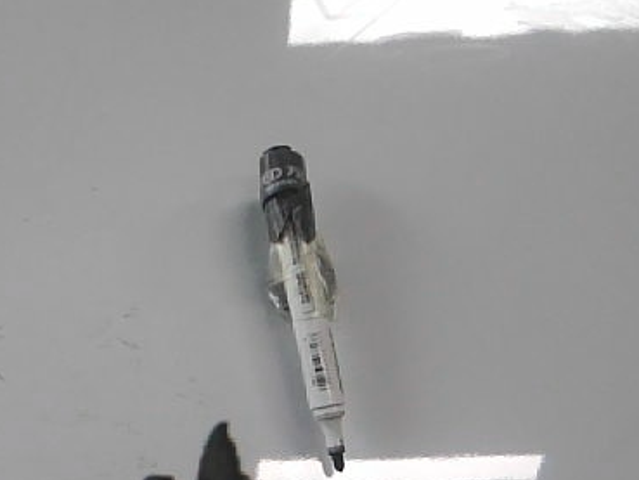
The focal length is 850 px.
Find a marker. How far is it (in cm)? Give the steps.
Location: (305, 311)
Endpoints: (288, 146), (315, 419)
Span in the image = √((315 - 288)² + (419 - 146)²) = 274 px
Physical span ≈ 11.4 cm
Distance = focal length × physical span / span in the image = 850 × 11.4 / 274 = 35.4 cm
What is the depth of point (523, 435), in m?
0.360
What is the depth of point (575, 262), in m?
0.376
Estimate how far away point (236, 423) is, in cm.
36.0
